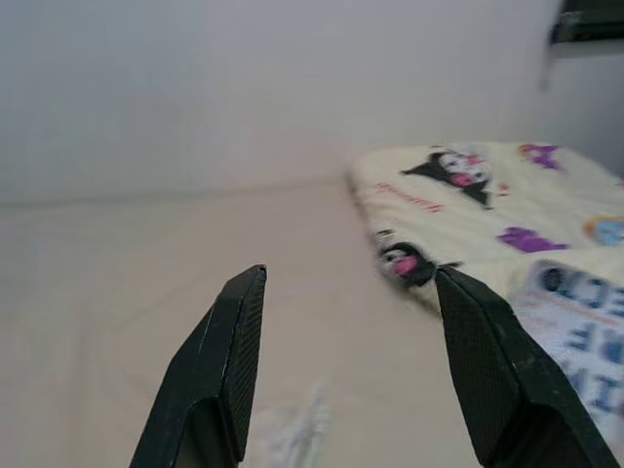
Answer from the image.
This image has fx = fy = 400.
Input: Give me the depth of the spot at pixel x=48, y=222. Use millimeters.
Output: ~943 mm
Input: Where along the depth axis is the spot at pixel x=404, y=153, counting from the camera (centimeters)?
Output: ~100.1 cm
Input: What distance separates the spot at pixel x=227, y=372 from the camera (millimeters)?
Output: ~71 mm
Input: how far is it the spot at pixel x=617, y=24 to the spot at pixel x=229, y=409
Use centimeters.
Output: ~131.6 cm
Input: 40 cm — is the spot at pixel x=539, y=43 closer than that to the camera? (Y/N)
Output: N
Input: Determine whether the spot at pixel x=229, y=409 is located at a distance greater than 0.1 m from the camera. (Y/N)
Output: N
